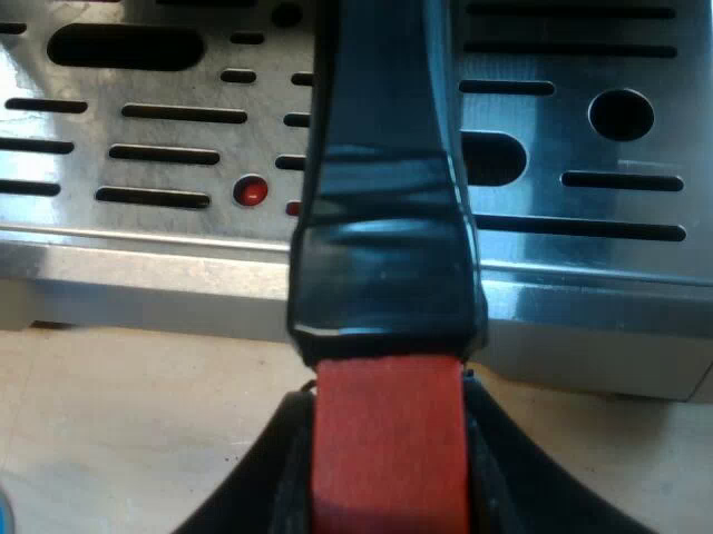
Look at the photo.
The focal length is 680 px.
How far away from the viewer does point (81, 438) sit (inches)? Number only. 9.6
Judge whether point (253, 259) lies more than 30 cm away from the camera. no
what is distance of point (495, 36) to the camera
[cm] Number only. 22.3
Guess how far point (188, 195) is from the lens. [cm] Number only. 21.3
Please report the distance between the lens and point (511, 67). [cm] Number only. 21.8
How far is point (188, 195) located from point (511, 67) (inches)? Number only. 4.3
